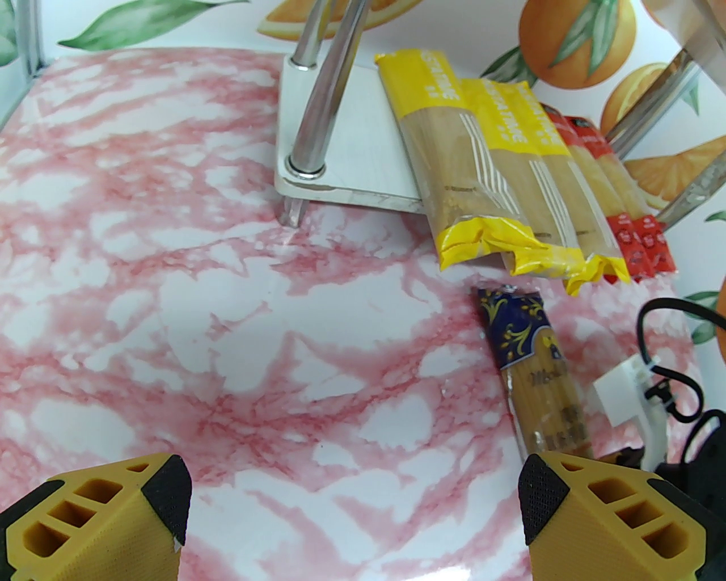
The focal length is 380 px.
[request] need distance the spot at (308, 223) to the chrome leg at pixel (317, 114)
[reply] 12.1 cm
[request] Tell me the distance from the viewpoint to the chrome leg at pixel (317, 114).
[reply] 21.6 cm
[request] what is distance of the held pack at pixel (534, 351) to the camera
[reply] 30.4 cm
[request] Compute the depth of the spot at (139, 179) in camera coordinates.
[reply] 29.2 cm
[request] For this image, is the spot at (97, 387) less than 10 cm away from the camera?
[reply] no
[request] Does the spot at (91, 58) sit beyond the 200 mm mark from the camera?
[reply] yes
